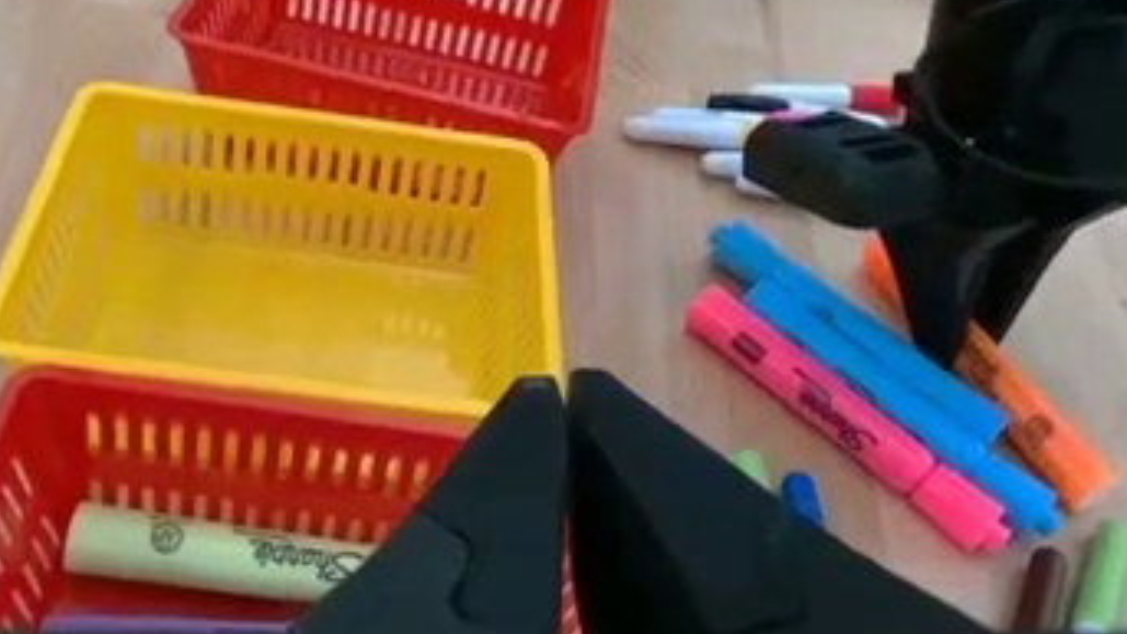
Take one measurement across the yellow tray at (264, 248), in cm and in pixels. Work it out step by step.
Physical size ≈ 15.2 cm
Edges: (19, 218), (557, 288)
Apparent size = √((557 - 19)² + (288 - 218)²) = 543 px
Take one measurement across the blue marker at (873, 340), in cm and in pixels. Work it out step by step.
Physical size ≈ 11.8 cm
Edges: (711, 231), (1000, 426)
Apparent size = √((1000 - 711)² + (426 - 231)²) = 349 px
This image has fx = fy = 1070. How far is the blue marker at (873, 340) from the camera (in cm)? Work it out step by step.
Distance from the camera = focal length × physical size / apparent size = 1070 × 11.8 / 349 = 36.2 cm
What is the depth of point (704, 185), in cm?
44.6
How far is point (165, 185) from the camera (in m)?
0.360
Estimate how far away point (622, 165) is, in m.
0.446
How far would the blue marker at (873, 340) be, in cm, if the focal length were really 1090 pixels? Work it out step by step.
Distance from the camera = focal length × physical size / apparent size = 1090 × 11.8 / 349 = 36.9 cm
